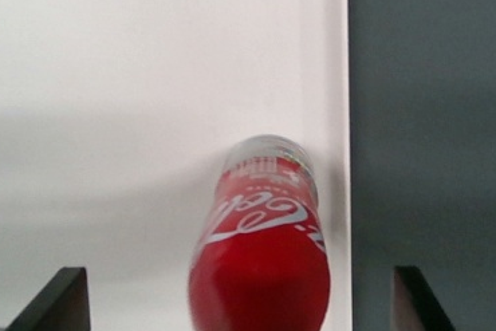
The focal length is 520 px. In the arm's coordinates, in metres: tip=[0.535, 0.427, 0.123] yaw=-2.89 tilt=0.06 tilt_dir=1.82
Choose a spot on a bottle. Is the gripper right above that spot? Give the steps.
Bottle: at (259, 272)
Spot straight below the gripper: (235, 277)
Offset right in the picture ≈ 0.008 m
Offset up in the picture ≈ 0.001 m
Picture right, in the arm's axes = (cos(yaw), sin(yaw)) = (cos(-2.89), sin(-2.89)) = (-0.969, -0.249)
Picture up, in the arm's axes = (-sin(yaw), cos(yaw)) = (0.249, -0.969)
Move = offset right · picture right + offset up · picture up = 0.008 · (-0.969, -0.249) + 0.001 · (0.249, -0.969) = (-0.008, -0.003) m
Target = tip + move = (0.535, 0.427) + (-0.008, -0.003) = (0.527, 0.424) m
Length of the move = √((-0.008)² + (-0.003)²) = 0.009 m
Lined up (within 0.02 m)? 0.009 < 0.02, so yes
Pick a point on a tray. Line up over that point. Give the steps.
Tray: at (44, 98)
Spot straight below the gripper: (235, 277)
Offset right in the picture ≈ -0.114 m
Offset up in the picture ≈ 0.030 m
Picture right, in the arm's axes = (cos(yaw), sin(yaw)) = (cos(-2.89), sin(-2.89)) = (-0.969, -0.249)
Picture up, in the arm's axes = (-sin(yaw), cos(yaw)) = (0.249, -0.969)
Move = offset right · picture right + offset up · picture up = -0.114 · (-0.969, -0.249) + 0.030 · (0.249, -0.969) = (0.118, -0.001) m
Target = tip + move = (0.535, 0.427) + (0.118, -0.001) = (0.653, 0.426) m
Length of the move = √(0.118² + (-0.001)²) = 0.118 m
Already lined up (within 0.02 m)? 0.118 ≥ 0.02, so no
